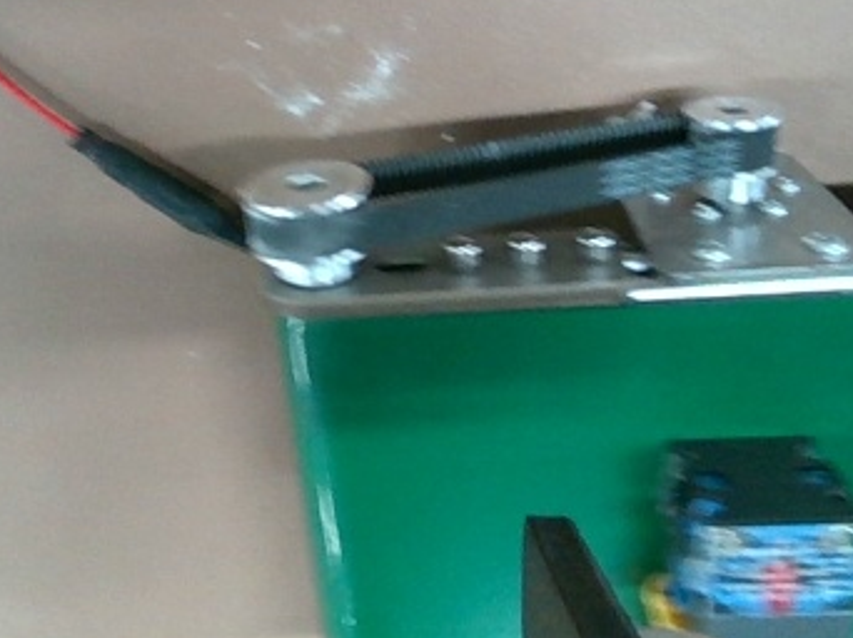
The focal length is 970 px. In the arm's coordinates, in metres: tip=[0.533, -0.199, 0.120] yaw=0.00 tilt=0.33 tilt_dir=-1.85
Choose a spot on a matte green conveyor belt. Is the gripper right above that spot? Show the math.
Matte green conveyor belt: at (450, 427)
Where the gripper would land: (284, 342)
Offset right in the picture ≈ 0.038 m
Offset up in the picture ≈ -0.020 m
Picture right, in the arm's axes = (cos(yaw), sin(yaw)) = (cos(0.00), sin(0.00)) = (1.000, 0.000)
Picture up, in the arm's axes = (-sin(yaw), cos(yaw)) = (0.000, 1.000)
Move = offset right · picture right + offset up · picture up = 0.038 · (1.000, 0.000) + (-0.020) · (0.000, 1.000) = (0.038, -0.020) m
New position = tip + move = (0.533, -0.199) + (0.038, -0.020) = (0.571, -0.219) m
Length of the move = √(0.038² + (-0.020)²) = 0.043 m
Lined up (within 0.02 m)? 0.043 ≥ 0.02, so no
